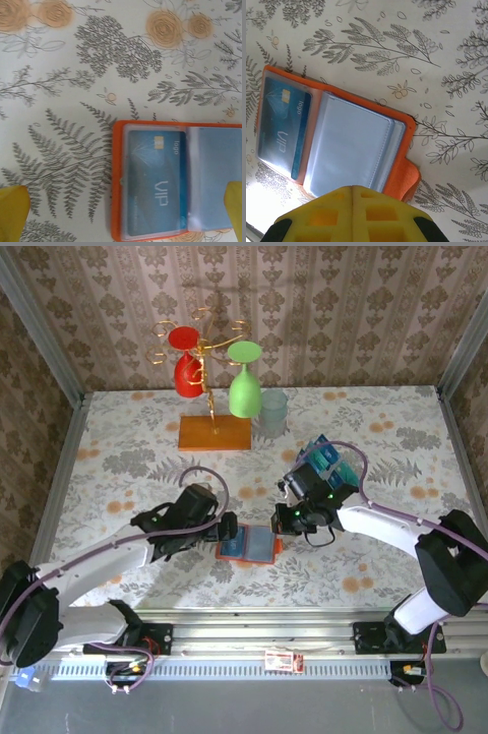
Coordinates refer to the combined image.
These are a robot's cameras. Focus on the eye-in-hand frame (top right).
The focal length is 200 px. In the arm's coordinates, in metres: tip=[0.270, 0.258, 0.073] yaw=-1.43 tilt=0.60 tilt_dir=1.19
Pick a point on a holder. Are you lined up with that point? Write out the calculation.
Holder: at (343, 146)
Going straight down, the gripper lands at: (390, 160)
Error right in the image ≈ -0.036 m
Error up in the image ≈ 0.006 m
Image right, in the arm's axes = (cos(yaw), sin(yaw)) = (cos(-1.43), sin(-1.43)) = (0.140, -0.990)
Image up, in the arm's axes = (-sin(yaw), cos(yaw)) = (0.990, 0.140)
Move = error right × image right + error up × image up = -0.036 × (0.140, -0.990) + 0.006 × (0.990, 0.140) = (0.001, 0.036) m
Target = tip + move = (0.270, 0.258) + (0.001, 0.036) = (0.271, 0.294) m
Distance to move = √(0.001² + 0.036²) = 0.036 m
Lined up (within 0.02 m)? 0.036 ≥ 0.02, so no
